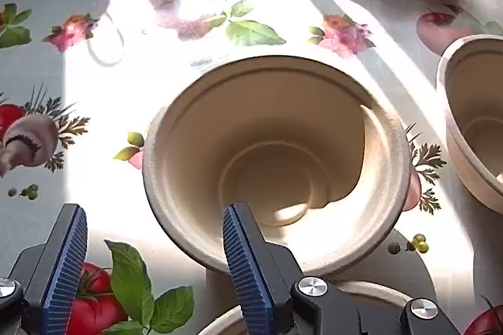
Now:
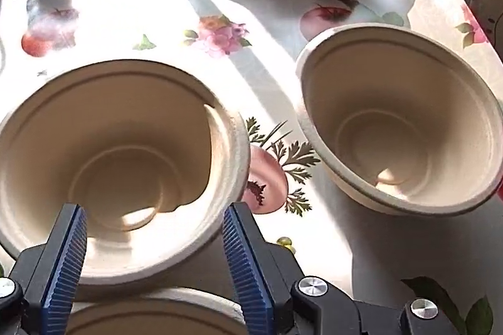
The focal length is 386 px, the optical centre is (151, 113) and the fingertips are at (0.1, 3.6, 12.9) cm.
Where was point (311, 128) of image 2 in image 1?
[457, 132]
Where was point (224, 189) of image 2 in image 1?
[387, 188]
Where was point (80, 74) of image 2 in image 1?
[236, 67]
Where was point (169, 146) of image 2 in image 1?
[316, 143]
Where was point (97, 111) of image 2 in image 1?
[249, 106]
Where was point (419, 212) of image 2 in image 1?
out of view
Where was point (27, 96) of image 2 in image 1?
[184, 88]
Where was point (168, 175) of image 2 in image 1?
[316, 172]
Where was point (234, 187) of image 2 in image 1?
[400, 186]
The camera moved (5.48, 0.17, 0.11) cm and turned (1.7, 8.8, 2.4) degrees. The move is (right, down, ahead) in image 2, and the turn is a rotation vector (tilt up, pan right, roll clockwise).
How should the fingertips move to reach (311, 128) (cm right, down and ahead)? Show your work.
In image 1: (457, 132)
Lens distortion: too large to triangulate
Estimated depth ~ 16.5 cm
Right of the camera ~ 7.3 cm
Down from the camera ~ 0.7 cm
Offset = (right, down, depth) - fingertips = (7.3, 0.7, 16.5) - (0.1, 3.6, 12.9) = (7.2, -2.9, 3.6) cm
Is that point where the fingertips would close? no
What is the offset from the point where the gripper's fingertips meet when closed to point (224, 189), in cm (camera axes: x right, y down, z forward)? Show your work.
In image 1: (387, 188)
Lens distortion: too large to triangulate
Estimated depth ~ 16.4 cm
Right of the camera = (x - centre x) * depth / focal length = (224 - 151) * 16.4 / 386 = 3.1 cm
Down from the camera = (y - centre y) * depth / focal length = (189 - 113) * 16.4 / 386 = 3.2 cm
Offset = (right, down, depth) - fingertips = (3.1, 3.2, 16.4) - (0.1, 3.6, 12.9) = (3.0, -0.4, 3.5) cm
Is that point where the fingertips would close? no
